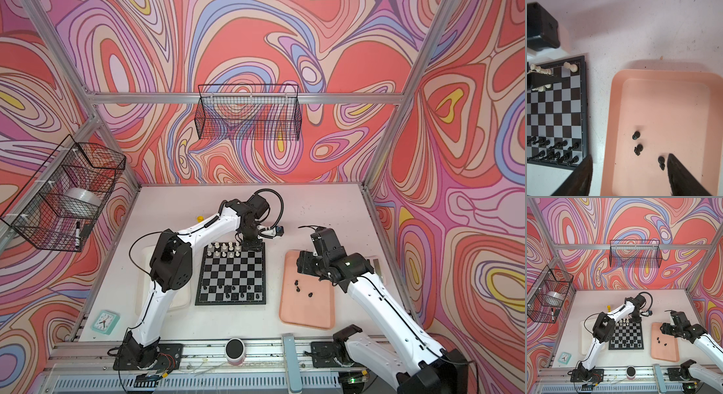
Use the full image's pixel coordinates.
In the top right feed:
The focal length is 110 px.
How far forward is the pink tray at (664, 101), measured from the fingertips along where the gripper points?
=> 129mm
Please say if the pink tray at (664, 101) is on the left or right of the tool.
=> Right
